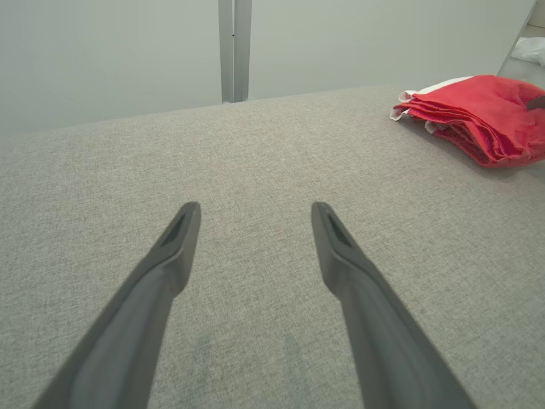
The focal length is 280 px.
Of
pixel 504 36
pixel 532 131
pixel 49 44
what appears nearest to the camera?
pixel 532 131

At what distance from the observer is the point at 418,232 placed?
228mm

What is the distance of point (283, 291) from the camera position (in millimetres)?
178

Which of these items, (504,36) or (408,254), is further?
(504,36)

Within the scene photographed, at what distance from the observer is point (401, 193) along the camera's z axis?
0.260 meters

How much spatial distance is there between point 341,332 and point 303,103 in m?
0.332

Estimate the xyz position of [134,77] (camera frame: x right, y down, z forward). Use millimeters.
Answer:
(-299, -278, 568)

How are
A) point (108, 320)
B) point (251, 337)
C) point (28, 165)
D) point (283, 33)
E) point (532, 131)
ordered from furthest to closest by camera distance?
point (283, 33), point (532, 131), point (28, 165), point (251, 337), point (108, 320)

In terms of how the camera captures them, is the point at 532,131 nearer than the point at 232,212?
No

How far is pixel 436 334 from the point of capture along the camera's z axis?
0.573 ft

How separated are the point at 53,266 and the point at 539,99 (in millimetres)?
499

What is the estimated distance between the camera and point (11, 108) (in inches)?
19.27

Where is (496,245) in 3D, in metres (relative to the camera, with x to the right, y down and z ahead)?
(0.176, 0.032, 0.230)

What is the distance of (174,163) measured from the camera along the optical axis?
26.1cm

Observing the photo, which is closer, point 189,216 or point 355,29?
point 189,216

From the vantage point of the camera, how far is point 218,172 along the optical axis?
0.256 meters

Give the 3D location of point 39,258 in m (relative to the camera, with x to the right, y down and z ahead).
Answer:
(-0.158, 0.037, 0.172)

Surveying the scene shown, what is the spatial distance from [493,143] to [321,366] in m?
0.272

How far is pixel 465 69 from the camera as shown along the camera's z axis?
1.061 meters

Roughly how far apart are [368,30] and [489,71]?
0.703 meters

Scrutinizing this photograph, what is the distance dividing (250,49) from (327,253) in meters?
0.690

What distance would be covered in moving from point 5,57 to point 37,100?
88 mm

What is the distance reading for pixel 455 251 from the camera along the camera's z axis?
0.219 m
